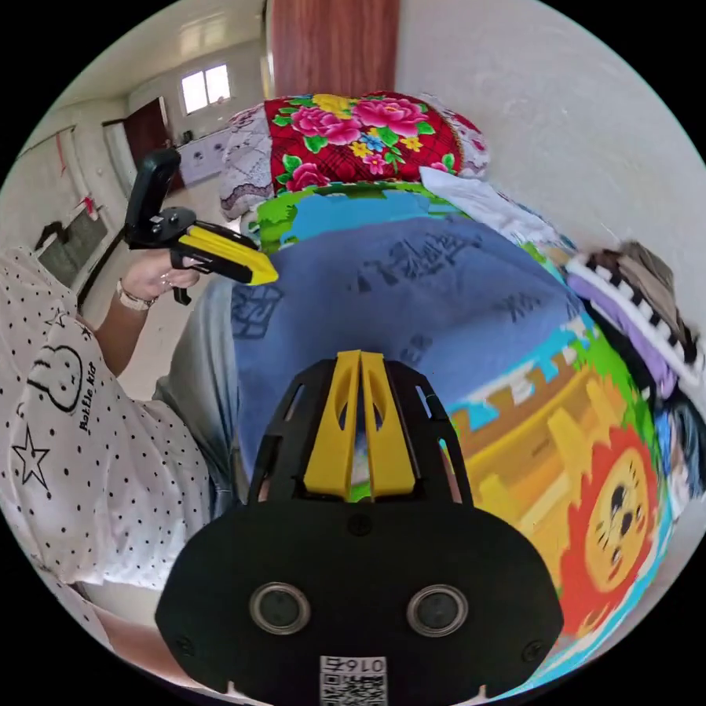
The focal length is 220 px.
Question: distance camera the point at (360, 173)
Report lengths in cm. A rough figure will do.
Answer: Looking through the camera, the point at (360, 173) is about 51 cm away.

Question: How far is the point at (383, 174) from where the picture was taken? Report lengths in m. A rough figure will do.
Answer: The point at (383, 174) has a depth from the camera of 0.52 m.

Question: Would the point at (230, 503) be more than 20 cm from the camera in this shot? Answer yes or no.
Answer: Yes

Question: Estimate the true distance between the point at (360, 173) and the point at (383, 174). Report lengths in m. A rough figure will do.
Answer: A string stretched from the point at (360, 173) to the point at (383, 174) would measure 0.07 m.

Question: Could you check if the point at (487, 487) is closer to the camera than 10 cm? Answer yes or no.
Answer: No

